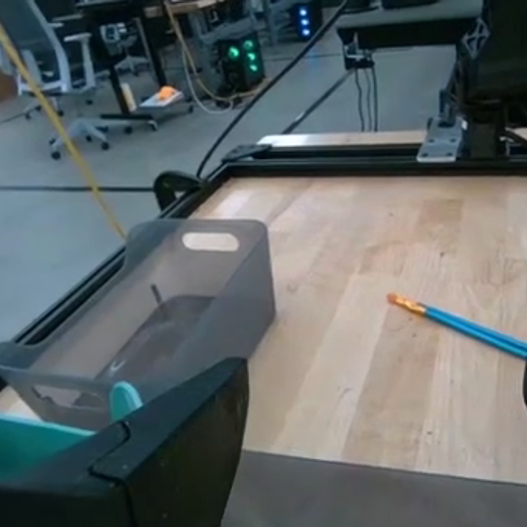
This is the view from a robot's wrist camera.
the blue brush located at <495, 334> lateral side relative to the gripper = right
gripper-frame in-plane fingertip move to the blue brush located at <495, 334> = right by 11 cm; down by 11 cm
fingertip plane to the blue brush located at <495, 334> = 25 cm
